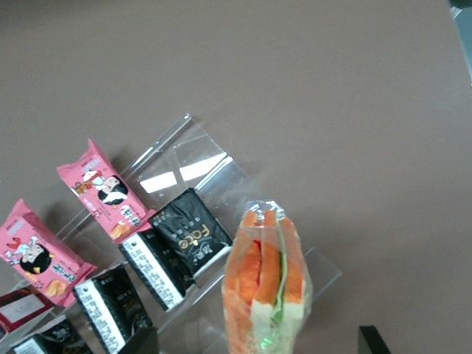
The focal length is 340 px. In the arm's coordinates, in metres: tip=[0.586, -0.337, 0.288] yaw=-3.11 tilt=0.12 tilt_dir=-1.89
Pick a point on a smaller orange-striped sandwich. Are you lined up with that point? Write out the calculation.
Smaller orange-striped sandwich: pixel (264, 297)
Spot straight below the gripper: (263, 303)
Error right in the picture: about 0.000 m
Error up in the picture: about 0.003 m
Picture right, in the arm's axes = (cos(yaw), sin(yaw)) = (cos(-3.11), sin(-3.11)) = (-1.000, -0.032)
Picture up, in the arm's axes = (-sin(yaw), cos(yaw)) = (0.032, -1.000)
Move = error right * picture right + error up * picture up = 0.000 * (-1.000, -0.032) + 0.003 * (0.032, -1.000) = (0.000, -0.003) m
Target = tip + move = (0.586, -0.337) + (0.000, -0.003) = (0.586, -0.340) m
Distance to move = sqrt(0.000^2 + (-0.003)^2) = 0.003 m
Lined up (within 0.02 m)? 0.003 < 0.02, so yes
